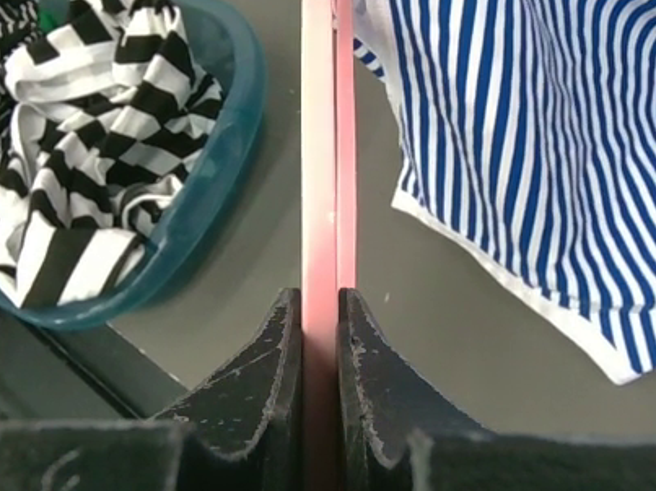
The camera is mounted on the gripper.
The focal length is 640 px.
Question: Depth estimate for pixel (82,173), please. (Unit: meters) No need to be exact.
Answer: 0.41 m

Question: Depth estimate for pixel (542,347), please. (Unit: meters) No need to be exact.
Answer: 0.37 m

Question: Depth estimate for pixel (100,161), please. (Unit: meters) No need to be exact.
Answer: 0.42 m

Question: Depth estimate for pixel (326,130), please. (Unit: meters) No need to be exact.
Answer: 0.13 m

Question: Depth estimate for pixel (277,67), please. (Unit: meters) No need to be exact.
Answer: 0.51 m

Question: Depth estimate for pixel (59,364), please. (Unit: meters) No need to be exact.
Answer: 0.48 m

